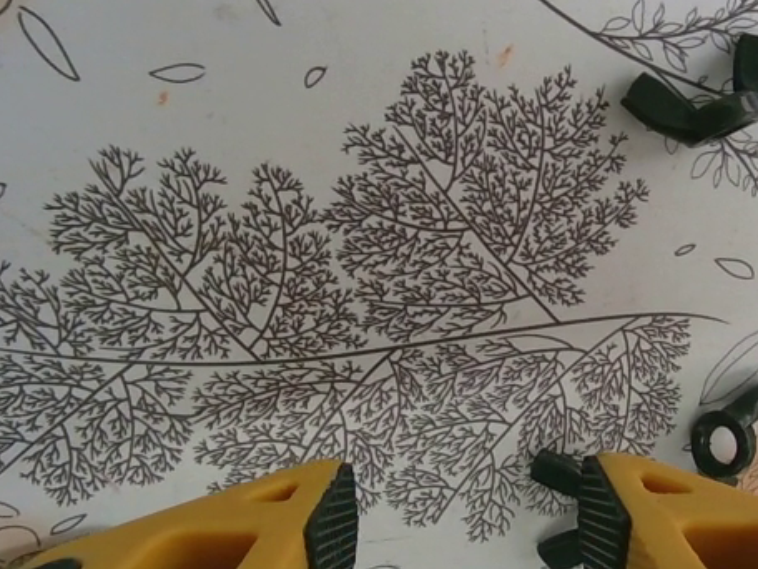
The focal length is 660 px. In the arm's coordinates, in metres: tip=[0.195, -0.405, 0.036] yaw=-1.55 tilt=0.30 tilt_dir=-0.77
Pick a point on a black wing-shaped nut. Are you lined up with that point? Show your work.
Black wing-shaped nut: at (557, 476)
Where the gripper would land: (437, 406)
Error right in the image ≈ 0.022 m
Error up in the image ≈ -0.015 m
Image right, in the arm's axes = (cos(yaw), sin(yaw)) = (cos(-1.55), sin(-1.55)) = (0.021, -1.000)
Image up, in the arm's axes = (-sin(yaw), cos(yaw)) = (1.000, 0.021)
Move = error right · image right + error up · image up = 0.022 · (0.021, -1.000) + (-0.015) · (1.000, 0.021) = (-0.015, -0.022) m
Target = tip + move = (0.195, -0.405) + (-0.015, -0.022) = (0.180, -0.427) m
Length of the move = √((-0.015)² + (-0.022)²) = 0.027 m
Lined up (within 0.02 m)? 0.027 ≥ 0.02, so no
